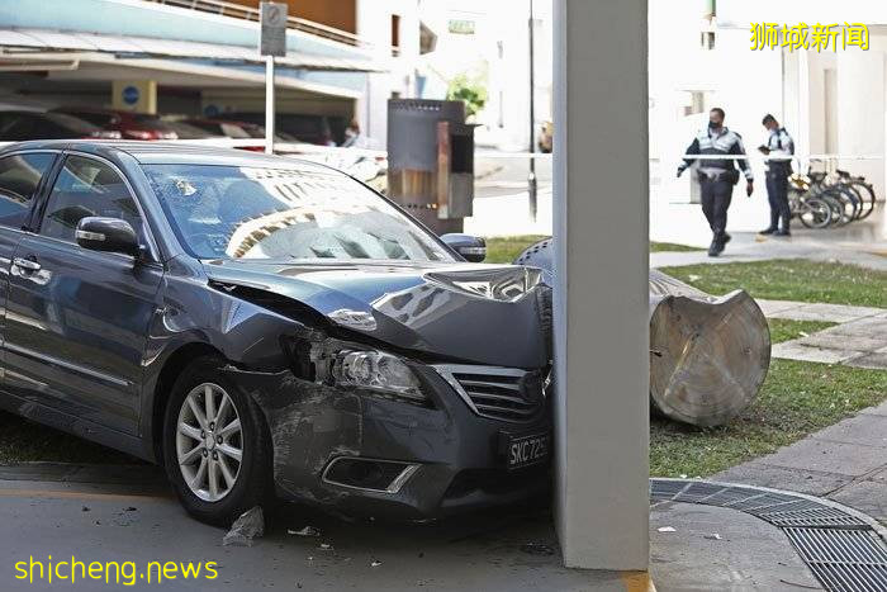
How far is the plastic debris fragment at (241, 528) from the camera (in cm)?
591.8
